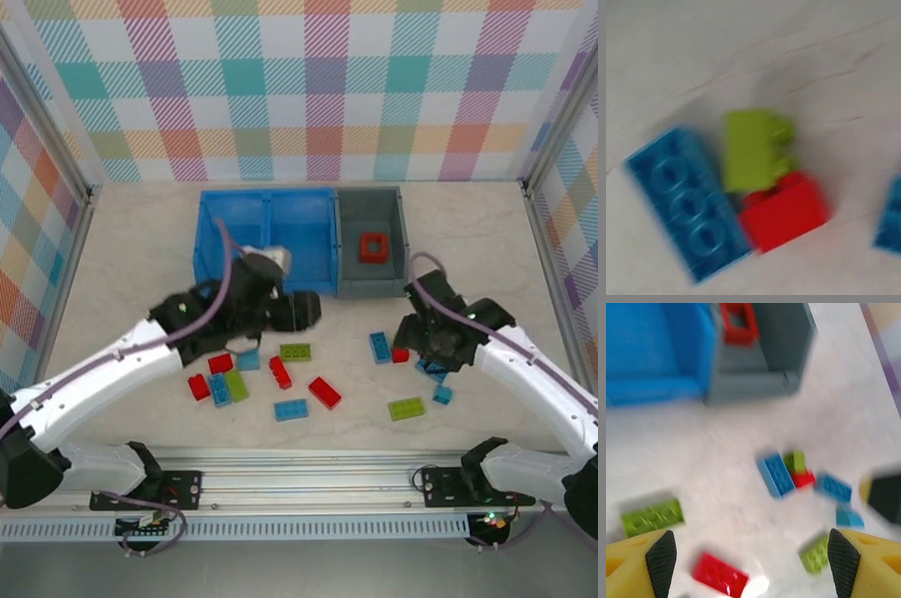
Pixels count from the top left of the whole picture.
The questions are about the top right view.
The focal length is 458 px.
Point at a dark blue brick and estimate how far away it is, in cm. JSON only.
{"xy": [690, 218], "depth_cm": 20.0}
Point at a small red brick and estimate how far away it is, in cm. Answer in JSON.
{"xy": [785, 211], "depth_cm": 18.2}
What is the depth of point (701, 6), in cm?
20.9
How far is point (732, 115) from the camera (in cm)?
18.1
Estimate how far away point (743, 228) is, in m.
0.192
